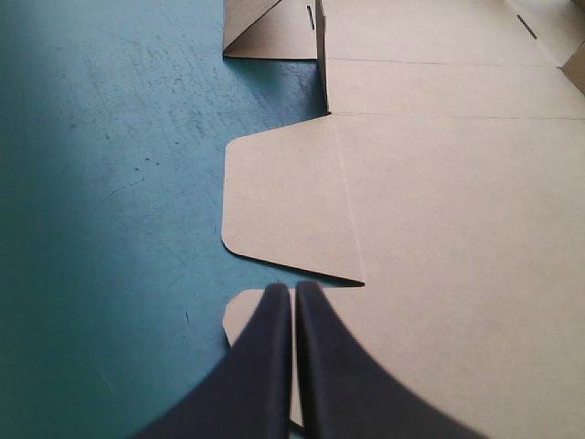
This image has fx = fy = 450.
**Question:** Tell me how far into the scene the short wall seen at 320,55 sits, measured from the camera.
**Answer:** It's about 0.462 metres away.

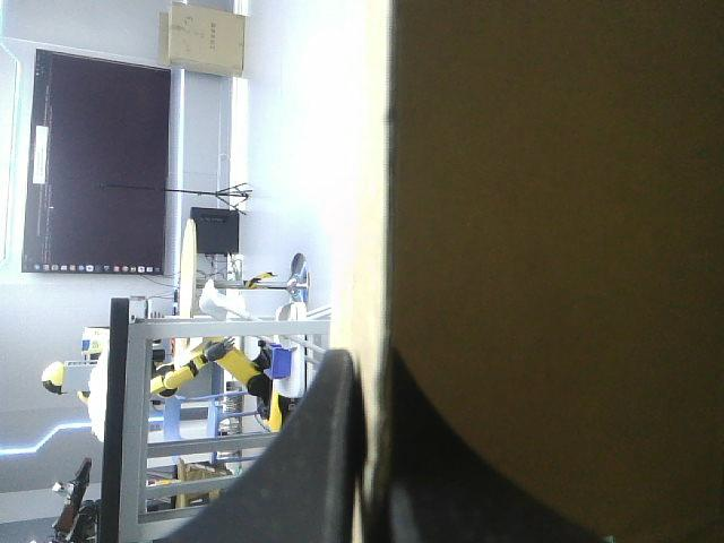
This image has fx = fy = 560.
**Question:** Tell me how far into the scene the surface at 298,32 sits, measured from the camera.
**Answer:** It's about 4.018 metres away.

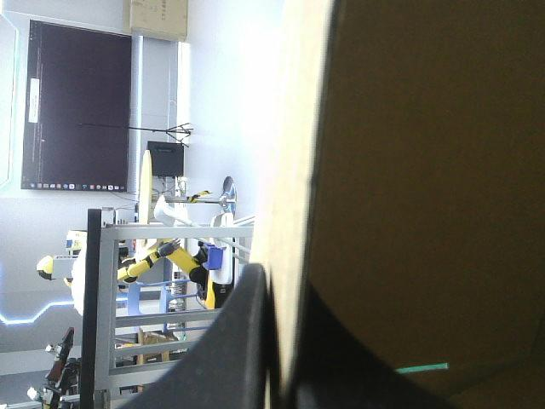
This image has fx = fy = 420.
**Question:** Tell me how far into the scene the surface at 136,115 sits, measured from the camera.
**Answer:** It's about 5.332 metres away.

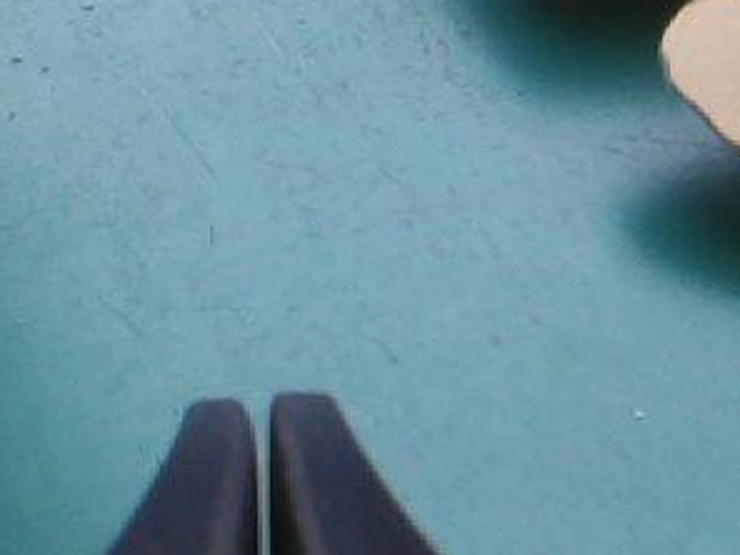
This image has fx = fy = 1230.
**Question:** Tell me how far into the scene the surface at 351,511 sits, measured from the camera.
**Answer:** It's about 0.095 metres away.

